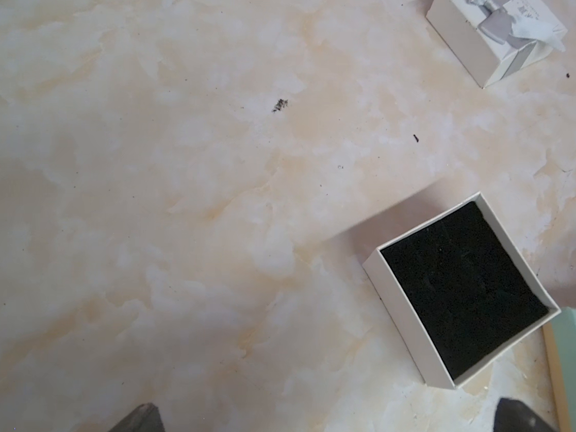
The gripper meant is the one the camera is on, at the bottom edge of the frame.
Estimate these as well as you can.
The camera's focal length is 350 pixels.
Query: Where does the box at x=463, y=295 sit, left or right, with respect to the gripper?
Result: Right, I think.
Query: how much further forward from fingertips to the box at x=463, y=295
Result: Roughly 0.088 meters ahead of the tips.
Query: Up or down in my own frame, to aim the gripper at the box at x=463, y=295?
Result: Move down.
